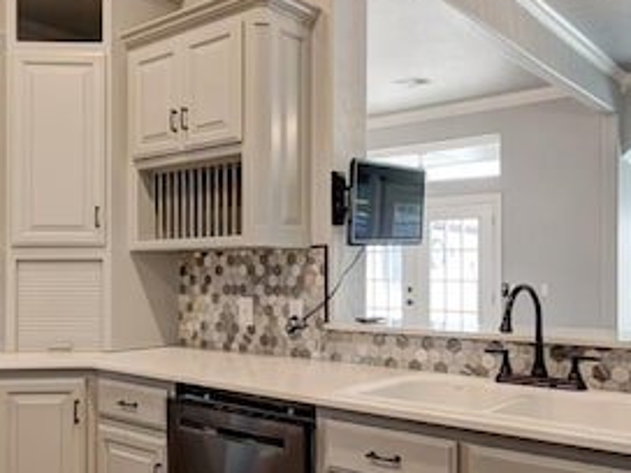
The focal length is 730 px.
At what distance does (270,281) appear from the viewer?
300 cm

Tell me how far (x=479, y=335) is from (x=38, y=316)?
1806mm

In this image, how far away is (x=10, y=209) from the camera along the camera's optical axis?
2.99 m

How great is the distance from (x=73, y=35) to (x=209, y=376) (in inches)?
84.2

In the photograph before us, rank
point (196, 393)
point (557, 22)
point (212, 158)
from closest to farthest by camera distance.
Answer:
point (196, 393), point (212, 158), point (557, 22)

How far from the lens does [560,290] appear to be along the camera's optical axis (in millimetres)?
6405

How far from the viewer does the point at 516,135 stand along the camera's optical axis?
675cm

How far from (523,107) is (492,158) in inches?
24.6

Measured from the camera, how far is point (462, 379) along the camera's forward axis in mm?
2367

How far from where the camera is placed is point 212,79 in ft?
9.17

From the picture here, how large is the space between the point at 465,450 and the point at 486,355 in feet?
2.13

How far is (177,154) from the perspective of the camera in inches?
115

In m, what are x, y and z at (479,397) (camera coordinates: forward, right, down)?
(2.16, 0.48, 0.48)

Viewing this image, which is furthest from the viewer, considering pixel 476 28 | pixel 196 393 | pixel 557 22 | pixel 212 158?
pixel 557 22

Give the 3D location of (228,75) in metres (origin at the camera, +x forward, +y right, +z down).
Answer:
(2.74, -0.33, -0.60)

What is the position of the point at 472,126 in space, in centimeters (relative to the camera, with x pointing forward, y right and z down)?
(707, 147, -104)

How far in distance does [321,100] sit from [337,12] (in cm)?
35

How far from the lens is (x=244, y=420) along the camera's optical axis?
2180mm

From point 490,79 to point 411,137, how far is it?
4.10ft

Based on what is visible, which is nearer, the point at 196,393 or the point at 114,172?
the point at 196,393

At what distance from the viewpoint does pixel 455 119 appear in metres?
7.18

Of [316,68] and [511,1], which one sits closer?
[316,68]

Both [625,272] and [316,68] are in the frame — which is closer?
[316,68]
